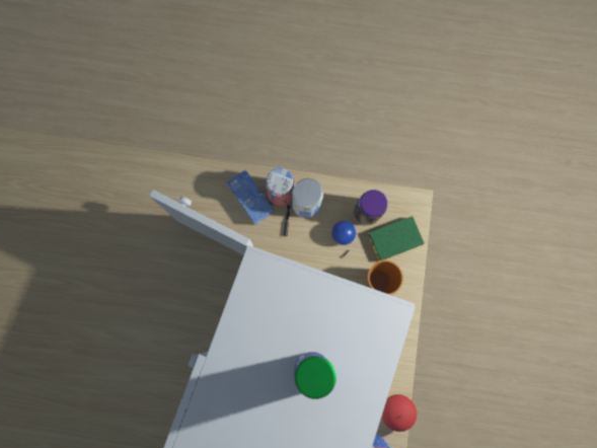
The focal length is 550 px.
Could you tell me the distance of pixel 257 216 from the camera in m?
1.253

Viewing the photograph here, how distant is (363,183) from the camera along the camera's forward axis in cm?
130.8

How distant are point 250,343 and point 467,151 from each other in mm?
1521

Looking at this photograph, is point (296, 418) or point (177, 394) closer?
point (296, 418)

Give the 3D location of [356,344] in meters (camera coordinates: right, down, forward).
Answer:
(0.103, 0.215, 0.984)

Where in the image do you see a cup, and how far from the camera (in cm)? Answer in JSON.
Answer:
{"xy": [385, 277], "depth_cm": 126.7}

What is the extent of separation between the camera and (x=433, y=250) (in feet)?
6.976

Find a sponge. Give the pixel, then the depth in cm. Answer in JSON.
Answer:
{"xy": [395, 238], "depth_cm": 126.2}

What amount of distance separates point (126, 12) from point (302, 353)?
1.858 m

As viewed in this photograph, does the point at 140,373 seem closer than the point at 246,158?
Yes

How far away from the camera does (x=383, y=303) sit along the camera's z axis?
3.272ft

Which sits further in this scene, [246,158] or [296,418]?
[246,158]

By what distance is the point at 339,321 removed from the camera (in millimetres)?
990

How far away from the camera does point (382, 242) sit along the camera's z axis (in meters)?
1.260

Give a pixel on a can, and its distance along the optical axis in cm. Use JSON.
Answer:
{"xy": [314, 375], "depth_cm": 85.5}

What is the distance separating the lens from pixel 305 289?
3.279 ft

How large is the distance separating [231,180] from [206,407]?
52.0 cm

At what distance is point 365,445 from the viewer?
955 mm

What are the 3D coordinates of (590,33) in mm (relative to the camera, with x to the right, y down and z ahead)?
(1220, -795, 2295)

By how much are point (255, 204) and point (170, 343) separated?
1.205ft
